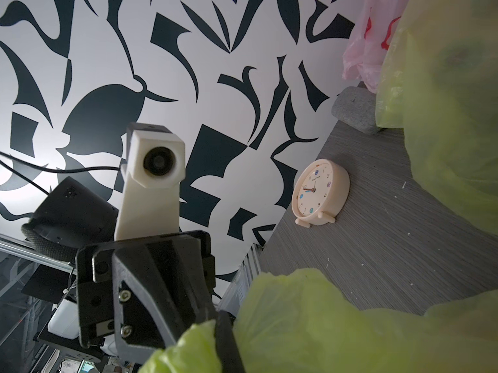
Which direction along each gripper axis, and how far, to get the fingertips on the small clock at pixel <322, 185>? Right: 19.4 cm, then down: 8.1 cm, then forward: 32.0 cm.
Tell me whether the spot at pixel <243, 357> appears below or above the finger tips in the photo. Below.
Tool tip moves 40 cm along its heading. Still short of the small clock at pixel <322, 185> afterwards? No.
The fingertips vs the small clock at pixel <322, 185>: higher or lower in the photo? Lower.
